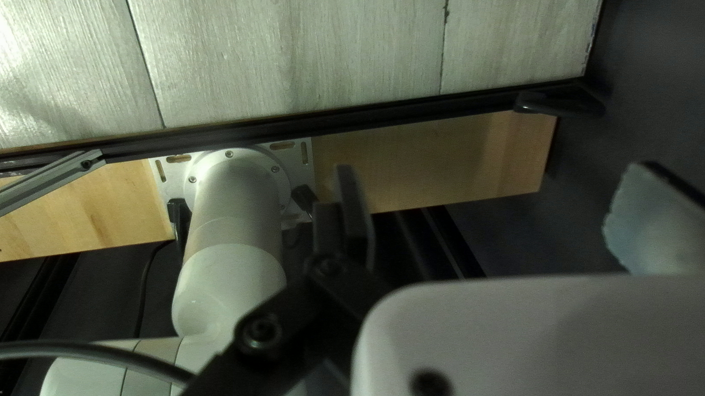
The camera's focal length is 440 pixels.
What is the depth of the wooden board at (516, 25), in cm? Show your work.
Actual size ≈ 16.1 cm
Opposite edges: (445, 25), (595, 25)
Apparent size = 595 - 445 = 150 px
Distance = focal length × actual size / apparent size = 440 × 16.1 / 150 = 47.2 cm
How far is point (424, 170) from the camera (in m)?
0.544
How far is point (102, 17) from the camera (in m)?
0.419
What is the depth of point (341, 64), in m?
0.465
